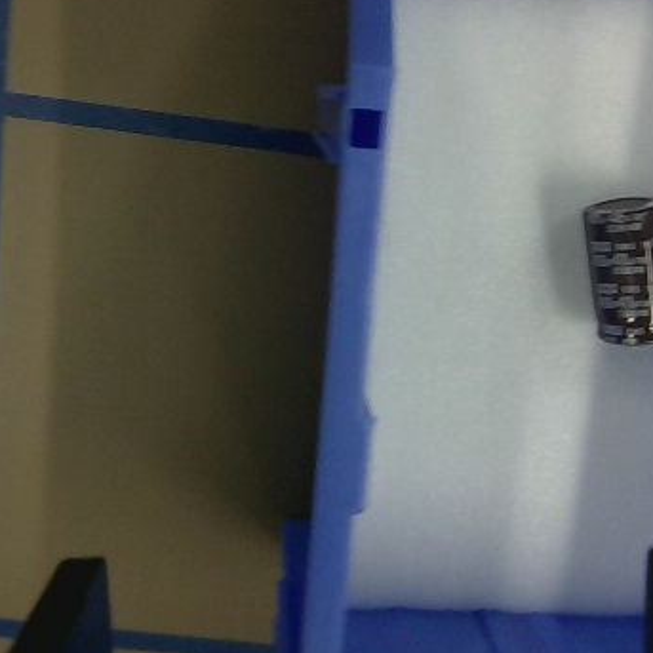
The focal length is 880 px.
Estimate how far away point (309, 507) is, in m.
0.396
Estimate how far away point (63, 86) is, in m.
0.357
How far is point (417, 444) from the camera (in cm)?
38.5
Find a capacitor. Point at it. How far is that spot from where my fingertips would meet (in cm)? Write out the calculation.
Where the fingertips would meet: at (371, 570), depth ≈ 16.0 cm
Capacitor: at (625, 227), depth ≈ 35.0 cm
Ahead = object depth - fingertip depth = 35.0 - 16.0 = 19.0 cm
Right of the fingertips ≈ 11.4 cm
Down from the fingertips ≈ -6.5 cm
Total distance = √(ahead² + right² + down²) = √(19.0² + 11.4² + (-6.5)²) = 23.1 cm
